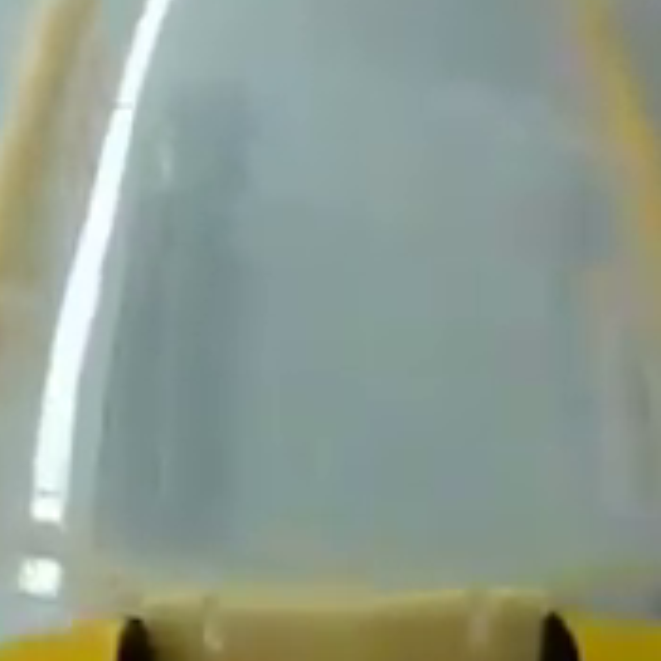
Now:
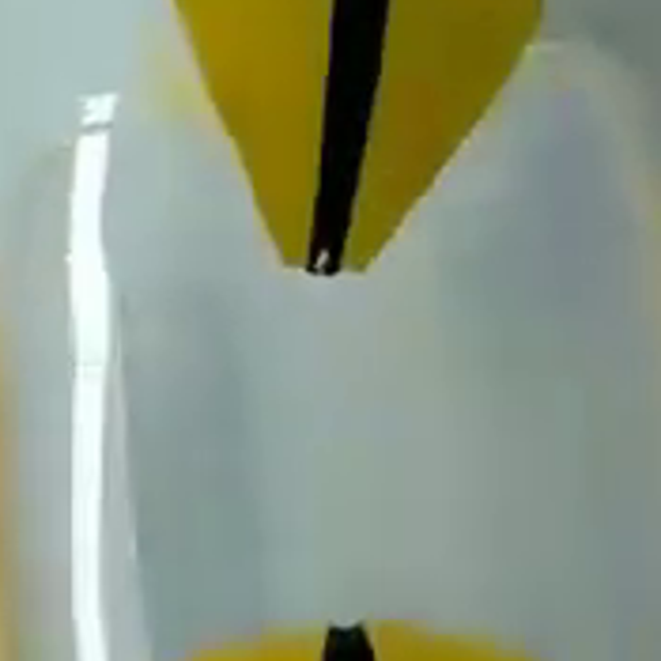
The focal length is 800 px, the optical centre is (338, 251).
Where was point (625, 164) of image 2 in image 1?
[562, 88]
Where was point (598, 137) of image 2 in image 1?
[542, 71]
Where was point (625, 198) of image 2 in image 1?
[561, 107]
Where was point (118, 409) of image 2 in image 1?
[129, 194]
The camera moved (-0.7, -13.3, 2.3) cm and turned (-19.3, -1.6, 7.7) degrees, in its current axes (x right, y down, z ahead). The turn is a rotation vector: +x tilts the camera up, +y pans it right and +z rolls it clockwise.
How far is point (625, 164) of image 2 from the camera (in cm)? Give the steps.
Same point in image 1: (562, 88)
Lens distortion: too large to triangulate
Depth by eye: about 21.7 cm
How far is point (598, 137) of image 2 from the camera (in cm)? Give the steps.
Same point in image 1: (542, 71)
Lens distortion: too large to triangulate
Depth by eye: about 22.0 cm
